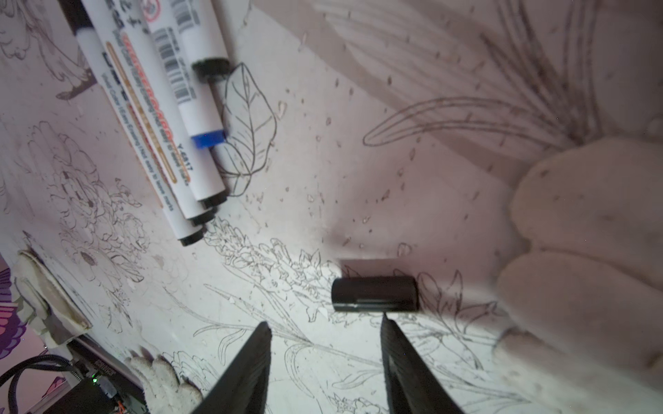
From end to end, how long is the loose cap located at (374, 294)? (Unit: meters) Answer in a sentence.
My estimate is 0.036 meters.
Work out how far the white glove located at (592, 251) is from the camera's viewpoint. (Unit: meters) Tell me briefly.
Depth: 0.066 meters.
Estimate the true distance between the white glove located at (592, 251) and the loose cap located at (374, 294). (Unit: meters) Tell me briefly.
Around 0.066 meters, point to point.
